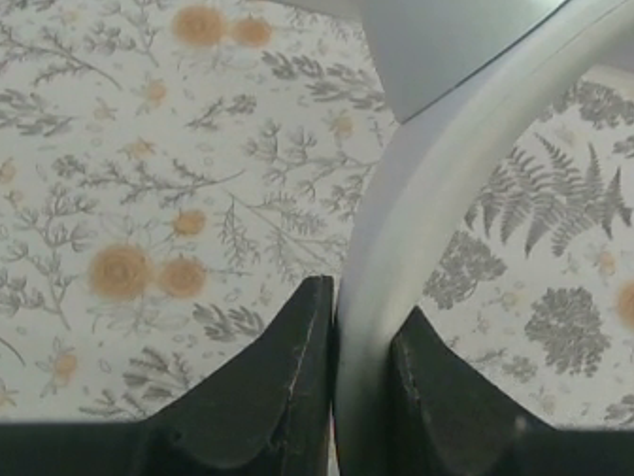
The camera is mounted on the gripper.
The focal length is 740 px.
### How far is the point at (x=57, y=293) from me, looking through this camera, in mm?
486 mm

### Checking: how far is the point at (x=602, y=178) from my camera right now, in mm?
544 mm

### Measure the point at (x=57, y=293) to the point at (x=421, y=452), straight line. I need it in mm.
454 mm

